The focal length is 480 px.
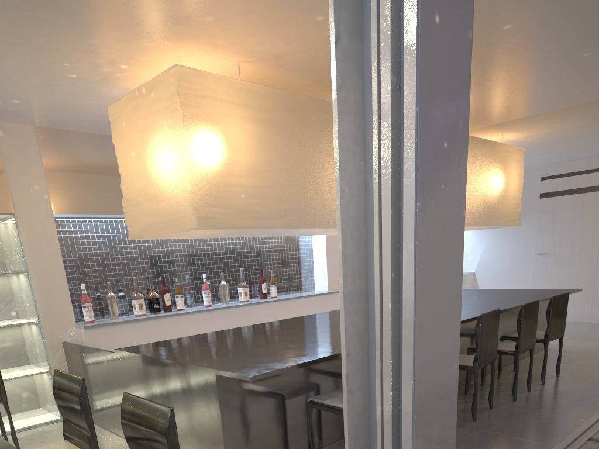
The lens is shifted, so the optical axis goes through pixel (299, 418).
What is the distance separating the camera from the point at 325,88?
175 cm

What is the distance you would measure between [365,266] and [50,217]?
177 cm

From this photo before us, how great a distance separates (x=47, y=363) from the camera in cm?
215

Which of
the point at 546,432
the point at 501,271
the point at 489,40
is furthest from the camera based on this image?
the point at 501,271

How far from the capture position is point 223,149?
4.71 ft

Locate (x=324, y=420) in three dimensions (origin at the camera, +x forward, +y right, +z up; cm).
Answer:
(170, 9, -1)

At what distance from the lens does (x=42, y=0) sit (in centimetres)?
107

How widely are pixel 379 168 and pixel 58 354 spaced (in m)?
1.89

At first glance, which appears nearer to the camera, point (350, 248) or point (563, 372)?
point (350, 248)

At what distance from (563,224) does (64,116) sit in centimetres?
367

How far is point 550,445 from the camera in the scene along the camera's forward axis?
1618 mm

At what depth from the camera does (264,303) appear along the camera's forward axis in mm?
2835

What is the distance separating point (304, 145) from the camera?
1649 mm

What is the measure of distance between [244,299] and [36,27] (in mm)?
1720

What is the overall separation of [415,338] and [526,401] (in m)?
1.52

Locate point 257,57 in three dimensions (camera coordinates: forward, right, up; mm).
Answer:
(1436, -127, 1078)

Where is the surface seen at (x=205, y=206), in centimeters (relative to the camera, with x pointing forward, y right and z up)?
(143, -28, 63)

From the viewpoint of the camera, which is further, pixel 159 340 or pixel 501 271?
pixel 501 271

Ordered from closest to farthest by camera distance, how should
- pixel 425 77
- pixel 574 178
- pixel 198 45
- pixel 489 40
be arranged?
pixel 425 77
pixel 198 45
pixel 489 40
pixel 574 178

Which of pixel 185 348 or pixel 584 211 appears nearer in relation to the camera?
pixel 185 348

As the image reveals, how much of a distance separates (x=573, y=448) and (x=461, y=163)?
115cm

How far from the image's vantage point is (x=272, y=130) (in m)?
1.55

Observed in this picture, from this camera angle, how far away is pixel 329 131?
1.71 m
